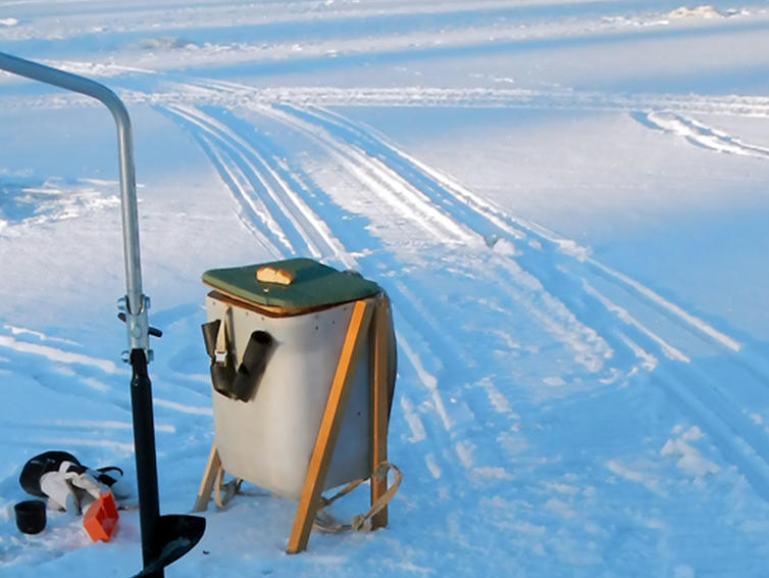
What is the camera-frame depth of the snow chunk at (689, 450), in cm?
502.0
